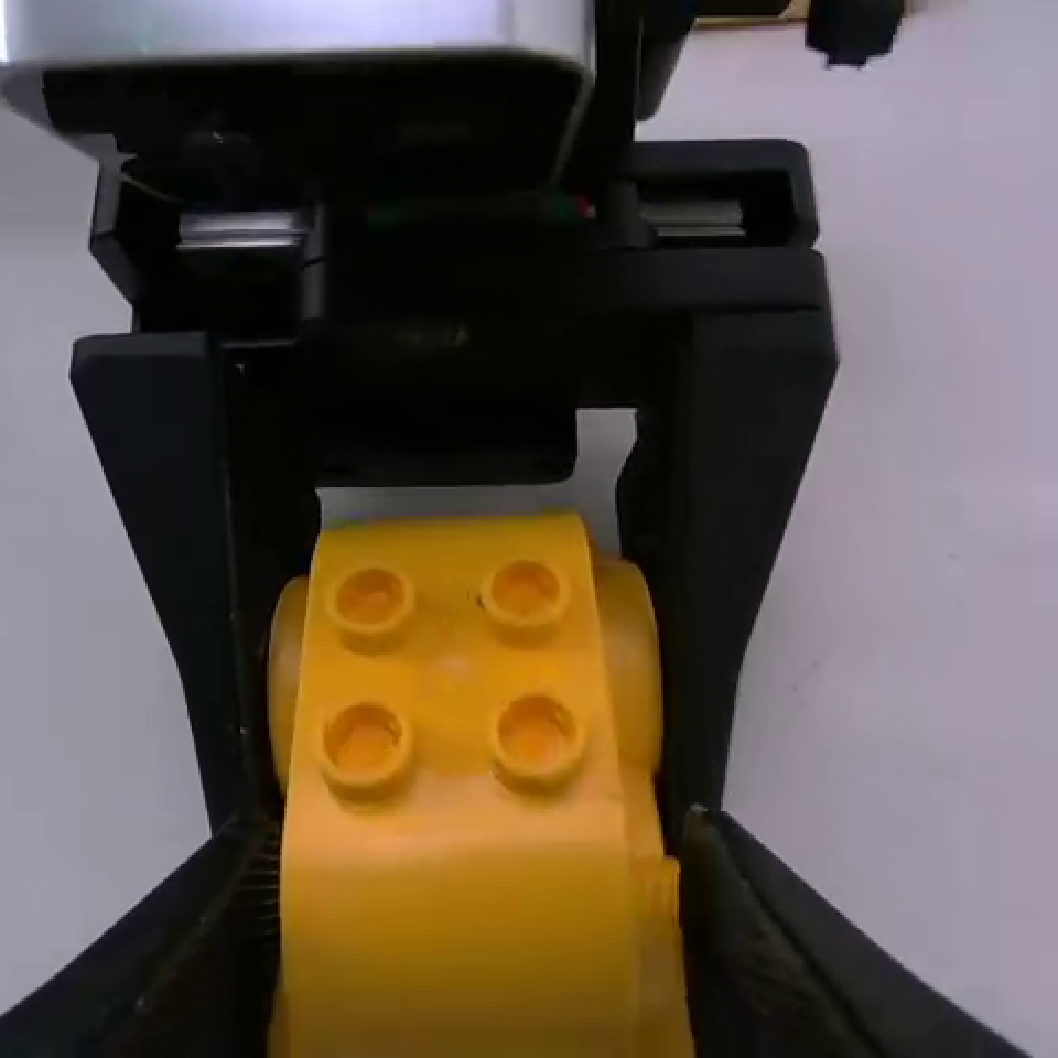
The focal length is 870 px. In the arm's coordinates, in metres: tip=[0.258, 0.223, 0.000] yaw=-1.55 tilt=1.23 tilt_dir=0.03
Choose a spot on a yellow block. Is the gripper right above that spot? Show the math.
Yellow block: at (477, 891)
Going straight down, the gripper lands at: (478, 856)
Error right in the picture ≈ 0.000 m
Error up in the picture ≈ -0.008 m
Picture right, in the arm's axes = (cos(yaw), sin(yaw)) = (cos(-1.55), sin(-1.55)) = (0.021, -1.000)
Picture up, in the arm's axes = (-sin(yaw), cos(yaw)) = (1.000, 0.021)
Move = error right × picture right + error up × picture up = 0.000 × (0.021, -1.000) + (-0.008) × (1.000, 0.021) = (-0.008, 0.000) m
New position = tip + move = (0.258, 0.223) + (-0.008, 0.000) = (0.250, 0.223) m
Distance to move = √((-0.008)² + 0.000²) = 0.008 m
Lined up (within 0.02 m)? 0.008 < 0.02, so yes
